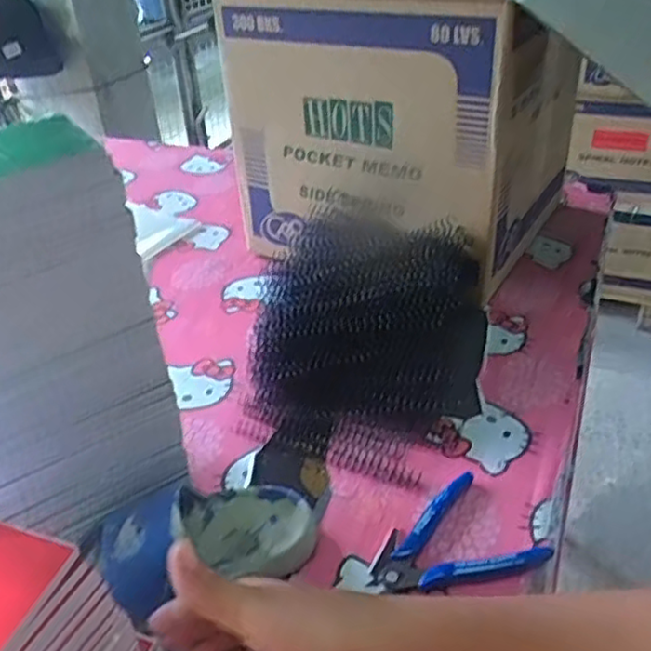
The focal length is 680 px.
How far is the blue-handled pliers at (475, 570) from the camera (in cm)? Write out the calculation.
Edge pixels: (371, 583), (553, 548)
Physical size parallel to the image plane ≈ 12.8 cm
Apparent size = √((553 - 371)² + (583 - 548)²) = 185 px
Depth = focal length · physical size / apparent size = 680 · 12.8 / 185 = 47.0 cm
